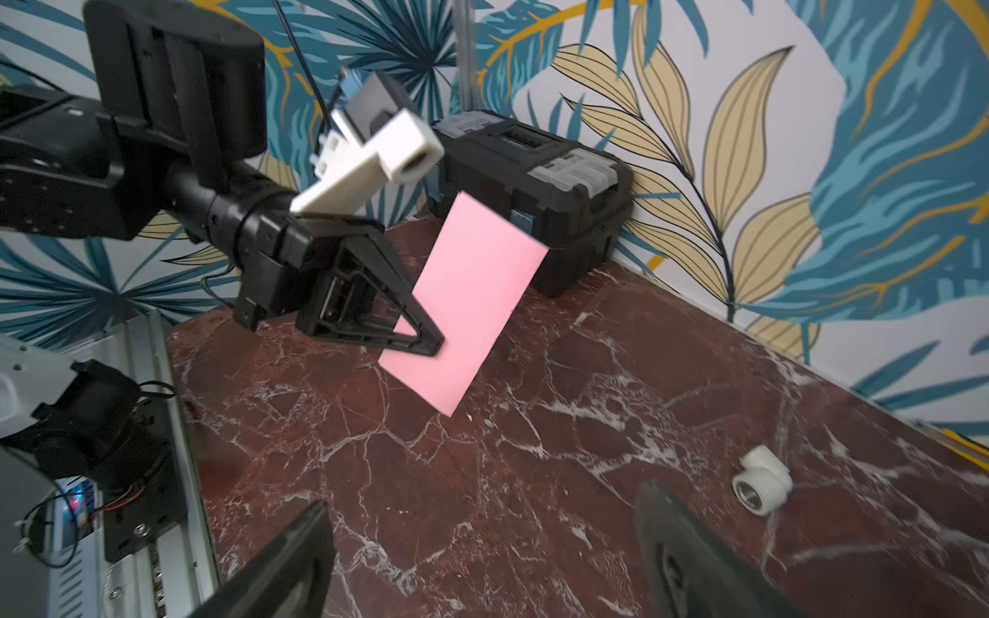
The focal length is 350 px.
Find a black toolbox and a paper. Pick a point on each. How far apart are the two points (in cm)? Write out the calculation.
Black toolbox: pixel (554, 185), depth: about 52.1 cm
Paper: pixel (486, 258), depth: about 20.3 cm
Difference in the image plane: about 17.4 cm
Depth difference = 52.1 - 20.3 = 31.8 cm
Total distance = sqrt(difference in the image plane^2 + depth difference^2) = sqrt(17.4^2 + 31.8^2) = 36.2 cm
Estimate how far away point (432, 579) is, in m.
0.353
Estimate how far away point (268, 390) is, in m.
0.511
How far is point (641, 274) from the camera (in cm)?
67.8
